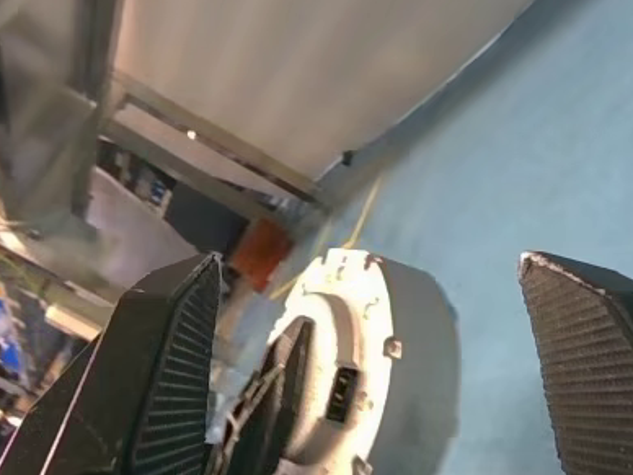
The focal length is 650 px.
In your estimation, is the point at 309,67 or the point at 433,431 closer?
the point at 433,431

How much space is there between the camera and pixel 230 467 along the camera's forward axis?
0.19 m

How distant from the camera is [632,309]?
3.03 inches

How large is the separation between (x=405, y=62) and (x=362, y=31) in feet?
0.23

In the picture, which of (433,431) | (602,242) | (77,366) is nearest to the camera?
(77,366)

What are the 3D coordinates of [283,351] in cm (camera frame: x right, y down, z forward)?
(-1.0, 3.3, 19.0)

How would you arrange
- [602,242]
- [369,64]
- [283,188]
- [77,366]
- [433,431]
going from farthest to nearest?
[283,188]
[369,64]
[602,242]
[433,431]
[77,366]

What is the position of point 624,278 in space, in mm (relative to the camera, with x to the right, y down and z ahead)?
(40, 5, 84)

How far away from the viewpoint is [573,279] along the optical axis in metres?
0.09

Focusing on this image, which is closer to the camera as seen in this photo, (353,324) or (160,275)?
(160,275)

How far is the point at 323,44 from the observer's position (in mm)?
855

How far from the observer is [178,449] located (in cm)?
7.7

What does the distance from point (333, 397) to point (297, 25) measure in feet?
2.45

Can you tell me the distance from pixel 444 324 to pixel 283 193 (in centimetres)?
101.7

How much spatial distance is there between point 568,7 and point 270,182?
69.9cm

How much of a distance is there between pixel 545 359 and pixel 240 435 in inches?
4.52

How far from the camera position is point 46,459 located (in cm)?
6.2

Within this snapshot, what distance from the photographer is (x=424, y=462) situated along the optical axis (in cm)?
16.7

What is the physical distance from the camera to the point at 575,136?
423 mm

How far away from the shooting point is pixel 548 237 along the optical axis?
0.38 metres

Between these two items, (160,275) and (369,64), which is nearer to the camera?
(160,275)

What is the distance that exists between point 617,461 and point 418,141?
2.392ft

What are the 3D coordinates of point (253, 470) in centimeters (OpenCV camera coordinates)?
(-1.8, 6.7, 18.9)
